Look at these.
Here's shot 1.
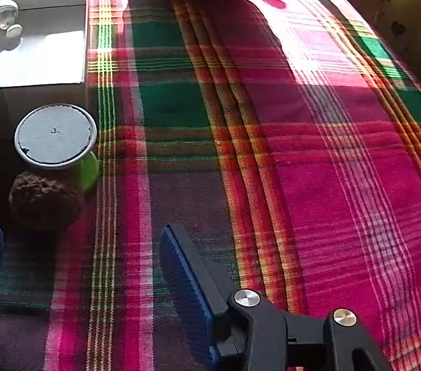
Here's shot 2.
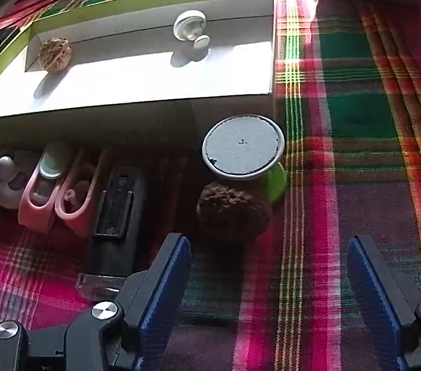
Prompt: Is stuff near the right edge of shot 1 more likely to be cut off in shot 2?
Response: Yes.

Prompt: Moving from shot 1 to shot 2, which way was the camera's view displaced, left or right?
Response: Left.

